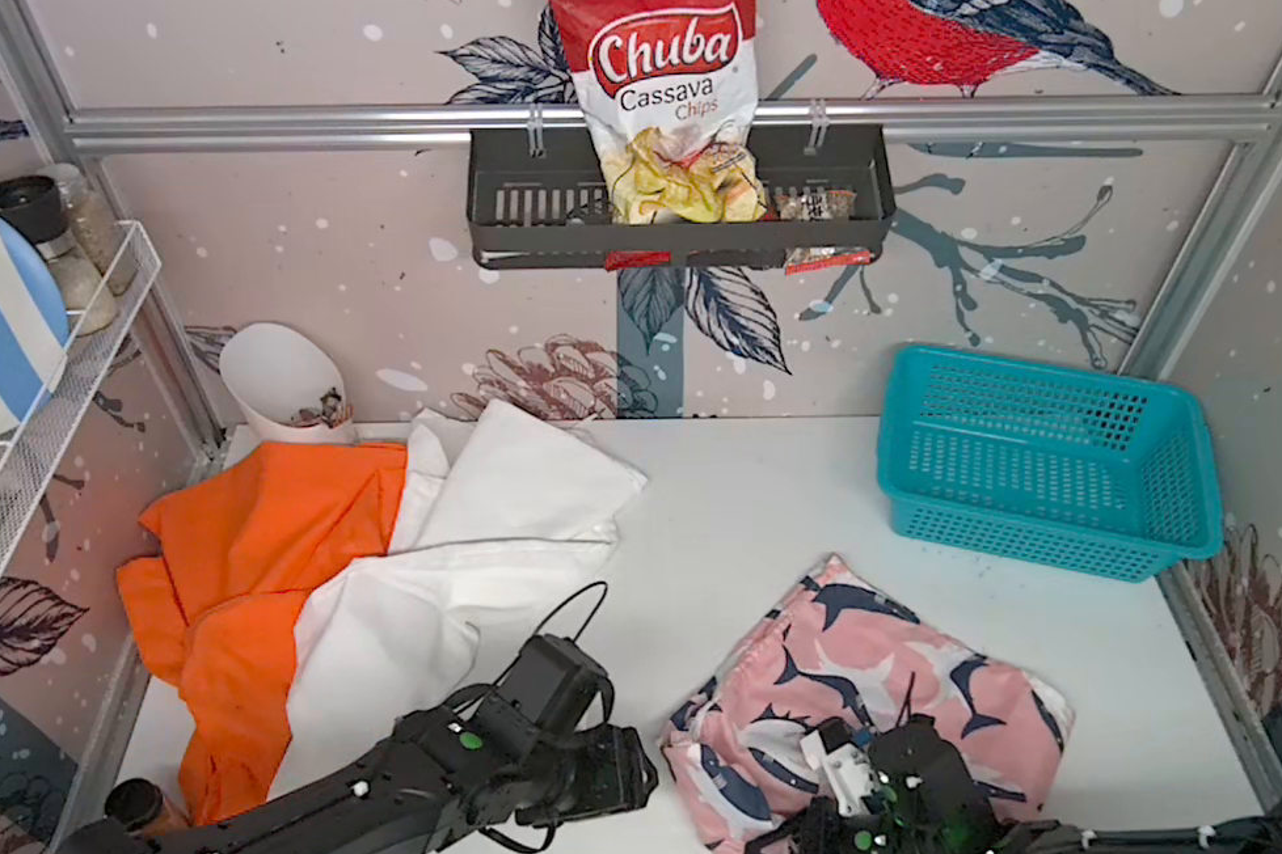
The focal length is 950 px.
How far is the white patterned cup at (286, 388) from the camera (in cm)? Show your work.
Endpoints: (251, 423), (322, 352)
True size ≈ 12.1 cm
Size in the image = √((322 − 251)² + (423 − 352)²) = 100 px
Depth = focal length × true size ÷ size in the image = 950 × 12.1 ÷ 100 = 115.0 cm
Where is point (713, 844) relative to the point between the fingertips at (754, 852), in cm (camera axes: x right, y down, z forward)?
-3.7, -0.6, 0.3
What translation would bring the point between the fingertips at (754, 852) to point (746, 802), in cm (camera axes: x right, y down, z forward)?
-1.1, -5.4, -2.9
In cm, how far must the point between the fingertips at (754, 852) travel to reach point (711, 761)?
10.3
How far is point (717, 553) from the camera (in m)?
1.099
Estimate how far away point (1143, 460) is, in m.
1.160
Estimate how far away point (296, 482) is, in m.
1.100
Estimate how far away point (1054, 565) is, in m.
1.069
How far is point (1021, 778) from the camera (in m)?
0.894
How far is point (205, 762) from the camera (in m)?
0.918
